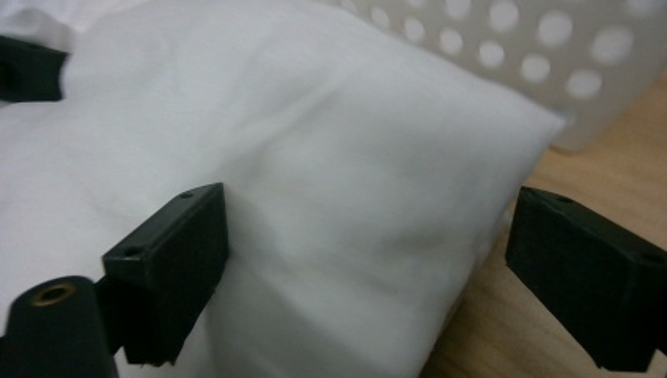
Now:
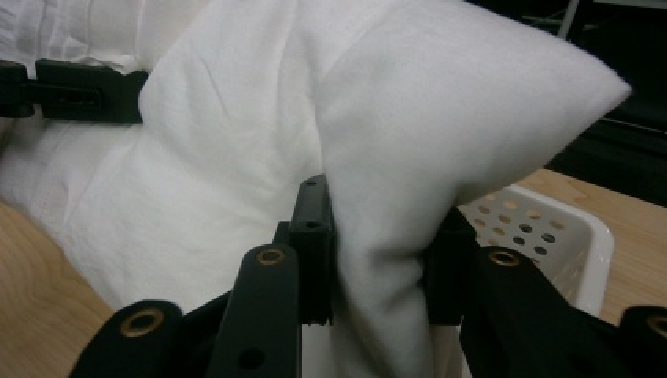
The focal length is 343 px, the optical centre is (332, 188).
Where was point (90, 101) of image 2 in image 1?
moved
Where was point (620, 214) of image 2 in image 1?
out of view
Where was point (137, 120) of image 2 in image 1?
moved
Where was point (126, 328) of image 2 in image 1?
on the gripper
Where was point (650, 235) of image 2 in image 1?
out of view
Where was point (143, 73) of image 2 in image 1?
moved
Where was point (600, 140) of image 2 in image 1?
out of view
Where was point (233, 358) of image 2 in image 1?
on the gripper
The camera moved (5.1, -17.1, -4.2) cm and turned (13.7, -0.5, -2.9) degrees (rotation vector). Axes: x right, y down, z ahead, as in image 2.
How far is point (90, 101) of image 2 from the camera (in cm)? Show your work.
In image 1: it moved, so can't triangulate
Depth by eye: about 14.1 cm
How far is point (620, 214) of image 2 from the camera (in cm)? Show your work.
In image 1: out of view, so can't triangulate
Depth by eye: about 29.9 cm
